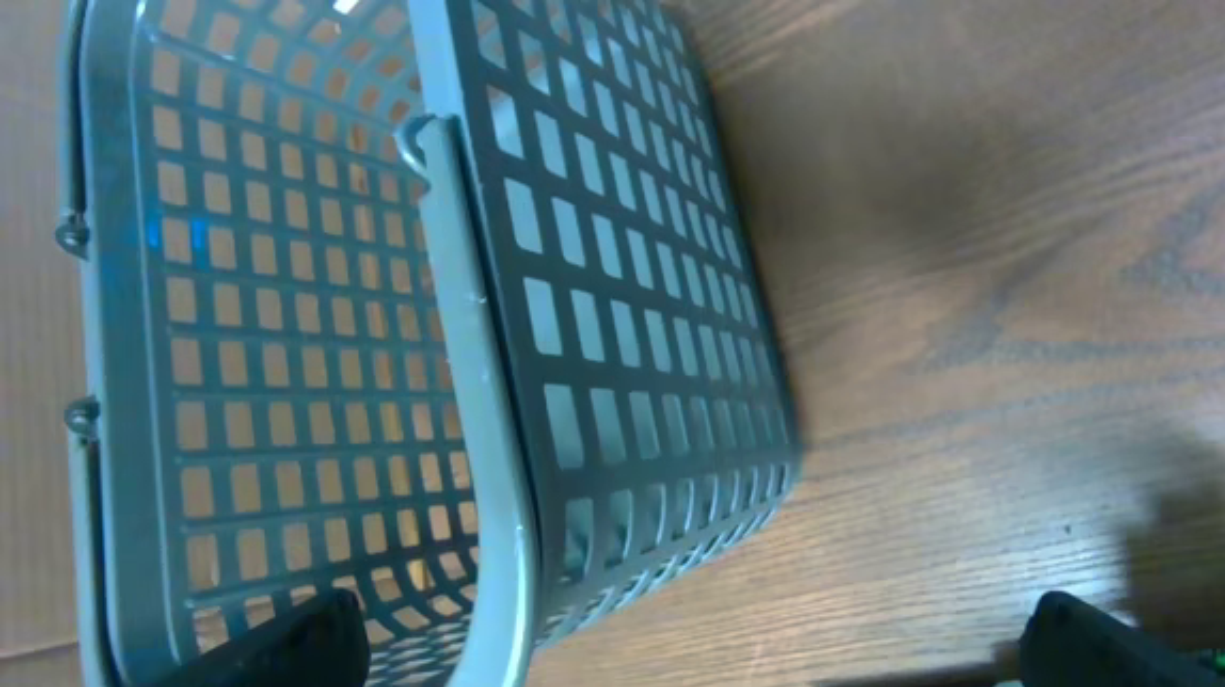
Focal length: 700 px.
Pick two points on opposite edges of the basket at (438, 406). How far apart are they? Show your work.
Real size ≈ 31.3 cm
Edge pixels: (90, 381), (782, 381)
Size in pixels = 782 − 90 = 692 px
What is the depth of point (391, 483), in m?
0.380
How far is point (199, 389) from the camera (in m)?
0.303
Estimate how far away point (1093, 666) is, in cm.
7.7
